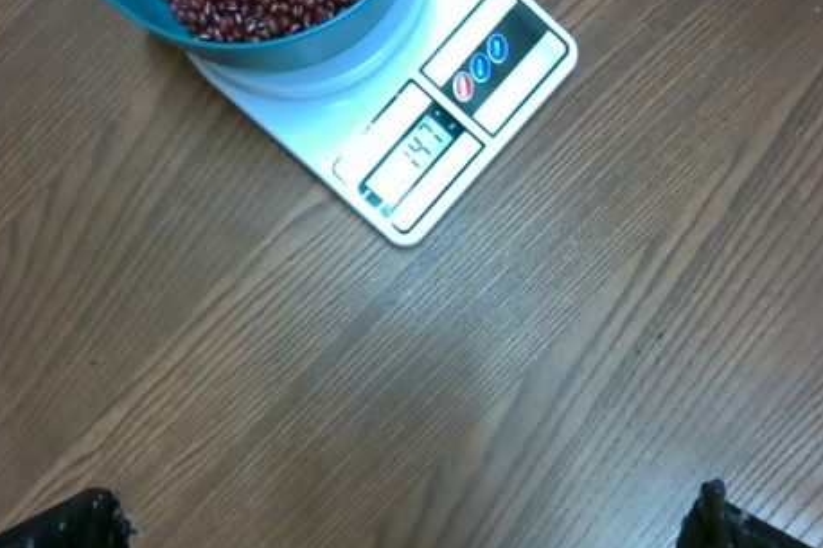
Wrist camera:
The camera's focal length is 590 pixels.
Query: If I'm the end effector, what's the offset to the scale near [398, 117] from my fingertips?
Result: Left: 0.7 centimetres, up: 2.9 centimetres, forward: 26.6 centimetres.
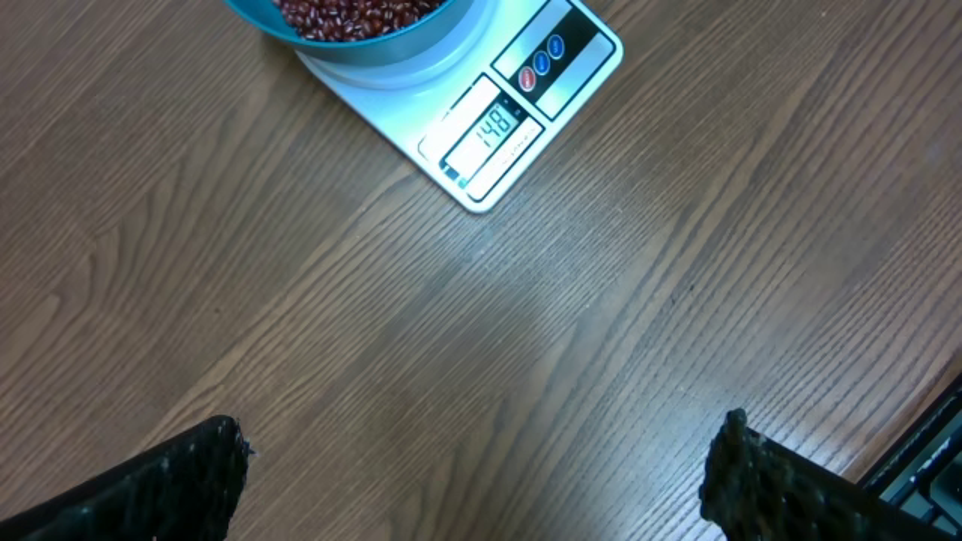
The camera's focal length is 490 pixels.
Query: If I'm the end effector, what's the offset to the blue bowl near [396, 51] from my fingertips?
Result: Left: 4.9 centimetres, up: 6.3 centimetres, forward: 23.3 centimetres.
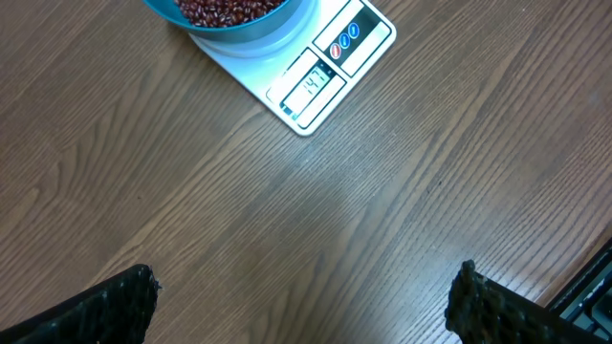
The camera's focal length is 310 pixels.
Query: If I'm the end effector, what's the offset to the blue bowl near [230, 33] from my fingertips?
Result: Left: 6.4 centimetres, up: 6.3 centimetres, forward: 21.6 centimetres.
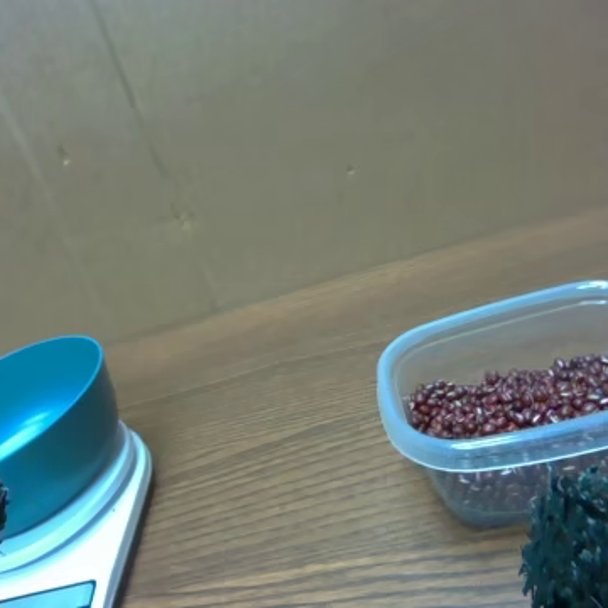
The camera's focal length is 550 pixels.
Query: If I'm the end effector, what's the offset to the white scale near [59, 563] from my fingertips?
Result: Left: 13.4 centimetres, down: 21.8 centimetres, forward: 16.8 centimetres.
